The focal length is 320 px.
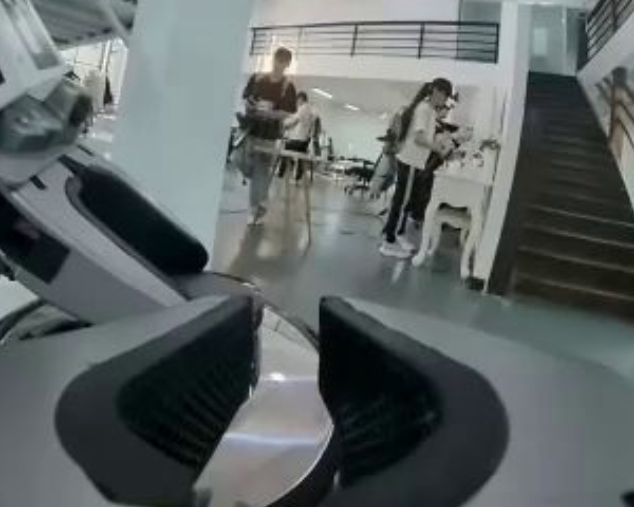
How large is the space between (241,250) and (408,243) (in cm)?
147.4

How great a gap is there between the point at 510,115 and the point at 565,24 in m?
5.001

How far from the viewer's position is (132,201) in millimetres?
169

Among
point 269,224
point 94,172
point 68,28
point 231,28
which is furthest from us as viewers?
point 269,224

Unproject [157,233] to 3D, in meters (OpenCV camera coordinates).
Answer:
(-0.096, -0.008, 0.183)

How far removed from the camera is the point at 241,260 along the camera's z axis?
224.0cm

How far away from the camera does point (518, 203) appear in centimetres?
204.5

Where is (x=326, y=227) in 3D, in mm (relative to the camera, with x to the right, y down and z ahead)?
(101, -268, 3373)

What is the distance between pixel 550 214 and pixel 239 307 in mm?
3286

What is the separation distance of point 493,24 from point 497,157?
4.629 metres

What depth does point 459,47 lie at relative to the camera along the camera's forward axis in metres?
4.997

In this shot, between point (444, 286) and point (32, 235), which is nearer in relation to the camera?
point (32, 235)

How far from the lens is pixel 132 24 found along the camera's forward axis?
2.296ft

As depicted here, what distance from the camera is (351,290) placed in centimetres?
211.8

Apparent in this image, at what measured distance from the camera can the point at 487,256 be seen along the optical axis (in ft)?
7.364

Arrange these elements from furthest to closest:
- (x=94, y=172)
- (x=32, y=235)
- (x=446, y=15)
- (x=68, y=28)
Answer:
(x=446, y=15) → (x=68, y=28) → (x=94, y=172) → (x=32, y=235)

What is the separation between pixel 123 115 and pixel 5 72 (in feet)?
2.596

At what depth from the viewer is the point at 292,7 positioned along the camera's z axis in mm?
5633

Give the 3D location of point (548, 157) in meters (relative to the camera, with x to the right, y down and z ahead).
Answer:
(2.589, -0.874, 3.078)

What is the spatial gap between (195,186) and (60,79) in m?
0.734

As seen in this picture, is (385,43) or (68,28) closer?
(68,28)

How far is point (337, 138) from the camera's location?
640.4 centimetres

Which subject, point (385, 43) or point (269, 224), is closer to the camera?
point (269, 224)
